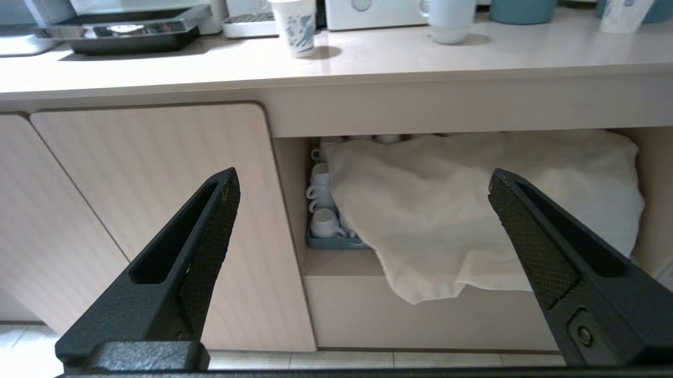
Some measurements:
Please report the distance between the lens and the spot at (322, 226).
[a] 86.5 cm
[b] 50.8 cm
a

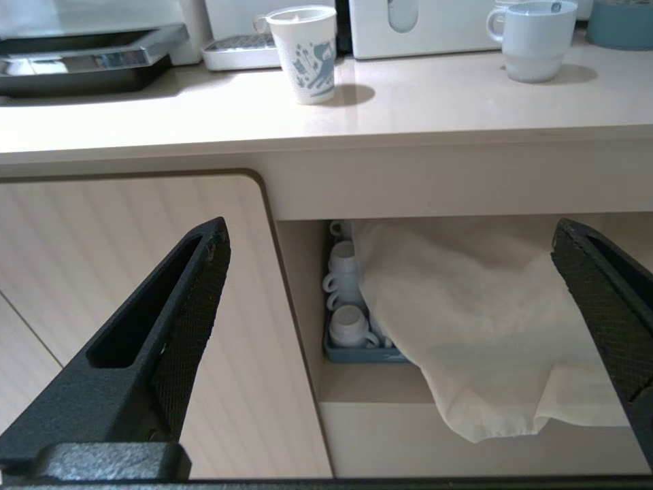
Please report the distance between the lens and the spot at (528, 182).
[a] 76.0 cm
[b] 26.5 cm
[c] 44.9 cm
c

